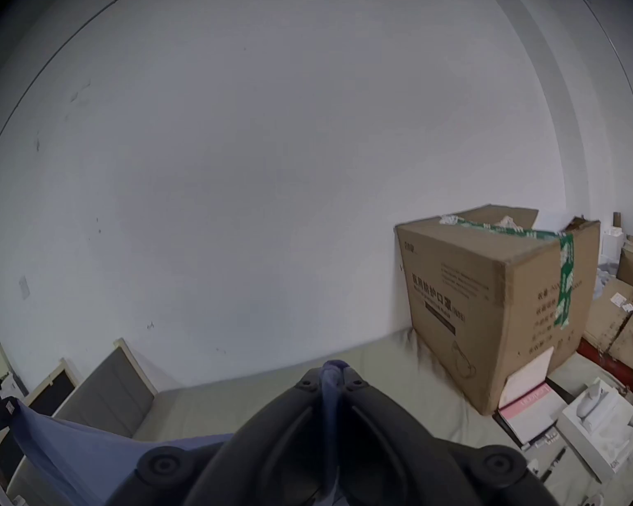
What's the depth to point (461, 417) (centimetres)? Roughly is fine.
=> 48 cm from the camera.
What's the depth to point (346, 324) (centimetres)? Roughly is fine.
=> 101 cm from the camera.
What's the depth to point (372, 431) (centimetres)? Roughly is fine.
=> 6 cm from the camera.
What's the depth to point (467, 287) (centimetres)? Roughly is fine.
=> 51 cm from the camera.
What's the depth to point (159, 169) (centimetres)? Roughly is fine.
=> 82 cm from the camera.
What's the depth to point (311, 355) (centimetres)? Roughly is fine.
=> 102 cm from the camera.
